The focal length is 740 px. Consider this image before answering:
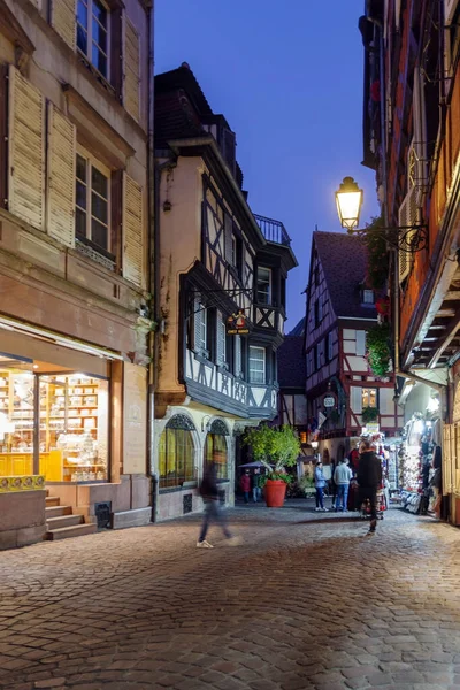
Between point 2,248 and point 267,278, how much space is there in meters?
18.8

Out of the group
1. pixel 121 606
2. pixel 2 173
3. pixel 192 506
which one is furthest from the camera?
pixel 192 506

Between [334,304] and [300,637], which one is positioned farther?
[334,304]

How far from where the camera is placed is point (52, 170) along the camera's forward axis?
40.8 ft

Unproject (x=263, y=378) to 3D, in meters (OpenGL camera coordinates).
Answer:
(1.29, -1.29, -28.27)

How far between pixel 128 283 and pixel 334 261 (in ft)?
91.5

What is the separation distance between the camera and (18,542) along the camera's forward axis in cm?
1119

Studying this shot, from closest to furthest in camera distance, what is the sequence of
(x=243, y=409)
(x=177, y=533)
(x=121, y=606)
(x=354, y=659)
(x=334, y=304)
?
1. (x=354, y=659)
2. (x=121, y=606)
3. (x=177, y=533)
4. (x=243, y=409)
5. (x=334, y=304)

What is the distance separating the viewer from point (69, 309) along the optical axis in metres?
13.0

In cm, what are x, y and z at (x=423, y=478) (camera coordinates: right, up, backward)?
(482, -333, -1848)

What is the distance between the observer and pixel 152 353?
55.8 feet

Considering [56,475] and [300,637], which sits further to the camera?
[56,475]

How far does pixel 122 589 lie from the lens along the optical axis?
7.77 metres

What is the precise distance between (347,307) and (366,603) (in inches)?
1321

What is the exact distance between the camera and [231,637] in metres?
5.58

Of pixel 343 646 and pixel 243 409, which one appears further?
pixel 243 409

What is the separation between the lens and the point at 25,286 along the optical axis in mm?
11523

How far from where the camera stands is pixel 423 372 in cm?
1608

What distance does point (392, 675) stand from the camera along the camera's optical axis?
462 cm

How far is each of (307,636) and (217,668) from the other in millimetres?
1080

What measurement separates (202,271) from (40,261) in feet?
22.7

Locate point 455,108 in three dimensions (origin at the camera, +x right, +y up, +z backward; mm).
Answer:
(2048, 2142, -6734)

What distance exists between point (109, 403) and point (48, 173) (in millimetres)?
4943
